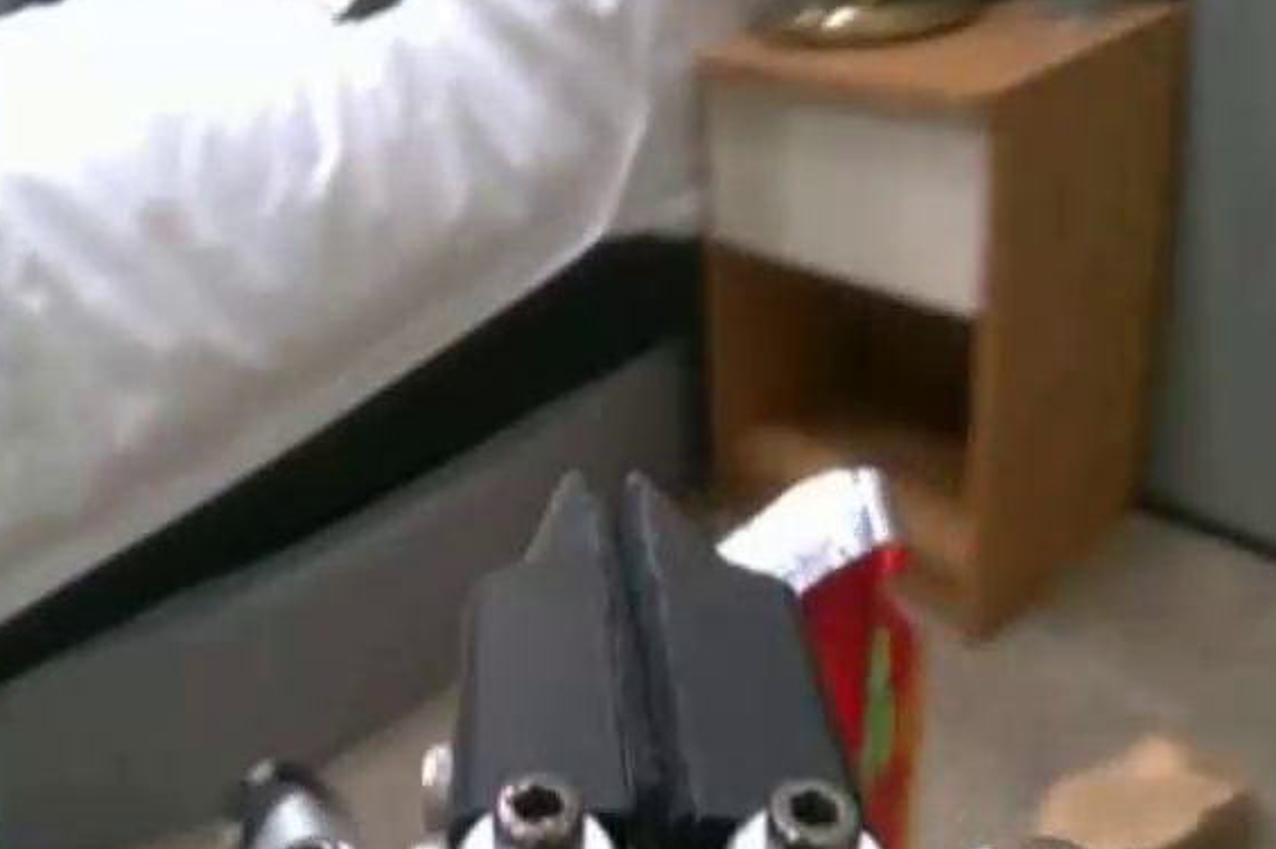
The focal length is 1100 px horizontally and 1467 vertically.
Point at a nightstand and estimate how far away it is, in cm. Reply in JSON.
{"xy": [942, 208], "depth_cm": 104.7}
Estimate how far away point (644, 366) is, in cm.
135.3
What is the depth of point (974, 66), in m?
1.046
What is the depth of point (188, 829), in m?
1.144
